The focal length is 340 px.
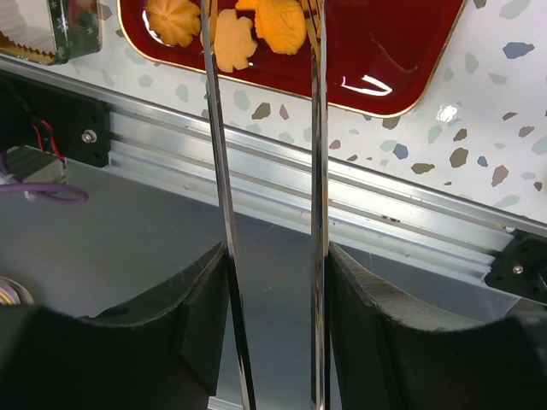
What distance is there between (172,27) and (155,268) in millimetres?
283

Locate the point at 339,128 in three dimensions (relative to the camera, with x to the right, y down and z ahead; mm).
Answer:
(52, -72, 294)

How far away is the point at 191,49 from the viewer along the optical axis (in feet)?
0.891

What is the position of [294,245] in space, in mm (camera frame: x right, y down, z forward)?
(15, 39, 370)

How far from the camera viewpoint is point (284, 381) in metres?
0.526

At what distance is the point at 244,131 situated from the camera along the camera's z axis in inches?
12.19

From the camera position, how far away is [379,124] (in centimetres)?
28.6

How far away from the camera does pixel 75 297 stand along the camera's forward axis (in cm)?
49.3

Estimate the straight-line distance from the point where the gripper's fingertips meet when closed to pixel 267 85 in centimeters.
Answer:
16.5

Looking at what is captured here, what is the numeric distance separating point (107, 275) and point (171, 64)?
311 mm

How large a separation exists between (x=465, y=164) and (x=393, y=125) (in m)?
0.074

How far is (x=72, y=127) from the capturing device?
325 mm

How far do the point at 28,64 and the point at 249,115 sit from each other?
0.700 ft

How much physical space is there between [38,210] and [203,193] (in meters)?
0.225

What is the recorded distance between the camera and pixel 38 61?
25.4cm

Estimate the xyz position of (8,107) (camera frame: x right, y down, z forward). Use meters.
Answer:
(-0.242, -0.092, 0.296)

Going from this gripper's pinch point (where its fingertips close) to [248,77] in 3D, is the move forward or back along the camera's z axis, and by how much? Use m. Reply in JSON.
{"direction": "forward", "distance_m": 0.117}

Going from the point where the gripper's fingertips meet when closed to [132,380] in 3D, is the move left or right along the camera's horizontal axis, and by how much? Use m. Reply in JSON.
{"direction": "left", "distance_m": 0.023}

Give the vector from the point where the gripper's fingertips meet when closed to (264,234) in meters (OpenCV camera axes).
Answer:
(-0.016, 0.008, 0.219)

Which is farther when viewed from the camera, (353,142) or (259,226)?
(259,226)

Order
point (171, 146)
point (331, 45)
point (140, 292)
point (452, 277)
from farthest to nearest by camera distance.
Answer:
point (140, 292) → point (452, 277) → point (171, 146) → point (331, 45)

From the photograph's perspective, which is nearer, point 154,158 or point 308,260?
point 154,158

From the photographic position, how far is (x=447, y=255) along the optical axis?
34.8cm

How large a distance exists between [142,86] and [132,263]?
22.9 centimetres

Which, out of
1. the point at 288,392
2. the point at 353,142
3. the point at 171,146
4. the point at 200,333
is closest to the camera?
the point at 200,333

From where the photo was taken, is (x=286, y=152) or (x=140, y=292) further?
(x=140, y=292)

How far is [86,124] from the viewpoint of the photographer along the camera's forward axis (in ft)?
1.052
